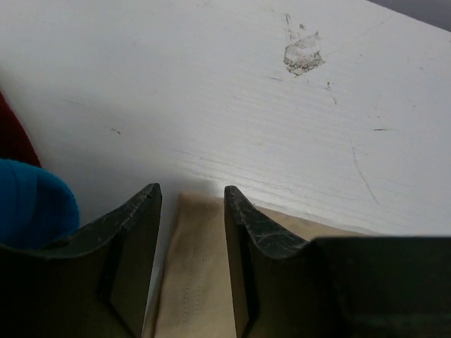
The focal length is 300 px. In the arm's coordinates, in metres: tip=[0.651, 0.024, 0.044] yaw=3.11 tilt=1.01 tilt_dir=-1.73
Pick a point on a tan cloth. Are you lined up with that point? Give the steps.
Tan cloth: pixel (195, 301)
Where the gripper would land if lowered straight down: (186, 192)
Gap right in the image ≈ 0.007 m
Gap up in the image ≈ -0.061 m
Image right, in the arm's axes = (cos(yaw), sin(yaw)) = (cos(3.11), sin(3.11)) = (-1.000, 0.032)
Image up, in the arm's axes = (-sin(yaw), cos(yaw)) = (-0.032, -1.000)
Move = gap right × image right + gap up × image up = 0.007 × (-1.000, 0.032) + (-0.061) × (-0.032, -1.000) = (-0.005, 0.061) m
New position = tip + move = (0.651, 0.024) + (-0.005, 0.061) = (0.646, 0.085) m
Distance to move = √((-0.005)² + 0.061²) = 0.061 m
Lined up (within 0.02 m)? 0.061 ≥ 0.02, so no
